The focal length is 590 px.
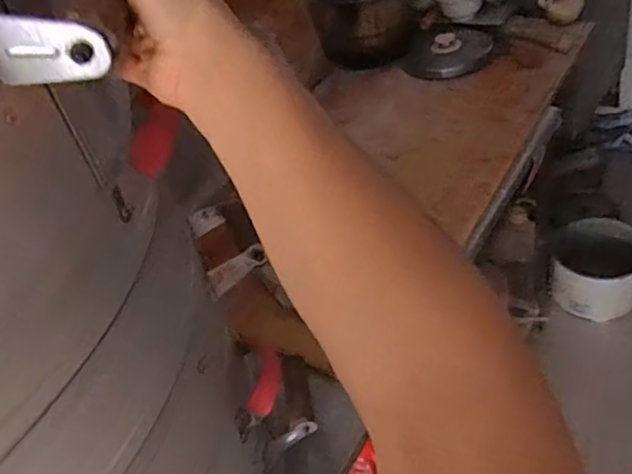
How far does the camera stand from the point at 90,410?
41.2 cm

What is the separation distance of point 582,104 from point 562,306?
625 millimetres

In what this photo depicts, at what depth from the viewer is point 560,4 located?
1.385 m

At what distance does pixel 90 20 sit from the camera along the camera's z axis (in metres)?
0.283

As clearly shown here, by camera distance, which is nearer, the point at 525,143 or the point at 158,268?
the point at 158,268

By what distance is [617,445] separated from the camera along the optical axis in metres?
1.610

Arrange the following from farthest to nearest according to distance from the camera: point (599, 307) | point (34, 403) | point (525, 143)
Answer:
1. point (599, 307)
2. point (525, 143)
3. point (34, 403)

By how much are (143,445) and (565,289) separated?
145.6 centimetres

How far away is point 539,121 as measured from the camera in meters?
1.190

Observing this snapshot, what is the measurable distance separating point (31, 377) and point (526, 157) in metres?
0.973

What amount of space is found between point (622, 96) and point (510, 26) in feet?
2.804

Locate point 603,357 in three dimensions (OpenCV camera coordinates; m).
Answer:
(0.805, 0.337, 1.648)

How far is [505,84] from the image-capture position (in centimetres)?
128.6

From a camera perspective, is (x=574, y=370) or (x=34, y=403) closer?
(x=34, y=403)

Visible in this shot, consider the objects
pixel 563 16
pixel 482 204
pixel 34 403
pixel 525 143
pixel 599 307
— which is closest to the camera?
pixel 34 403

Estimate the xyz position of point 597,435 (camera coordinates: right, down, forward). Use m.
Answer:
(0.783, 0.551, 1.638)

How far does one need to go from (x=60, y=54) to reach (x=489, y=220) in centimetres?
84.4

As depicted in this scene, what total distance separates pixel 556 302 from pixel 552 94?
69.5 centimetres

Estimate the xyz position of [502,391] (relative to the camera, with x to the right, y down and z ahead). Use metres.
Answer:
(0.069, 0.057, 0.218)

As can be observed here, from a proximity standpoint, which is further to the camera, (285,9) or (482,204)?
(285,9)

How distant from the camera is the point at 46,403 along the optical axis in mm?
379

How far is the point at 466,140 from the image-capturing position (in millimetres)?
1166

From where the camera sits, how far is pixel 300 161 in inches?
10.70
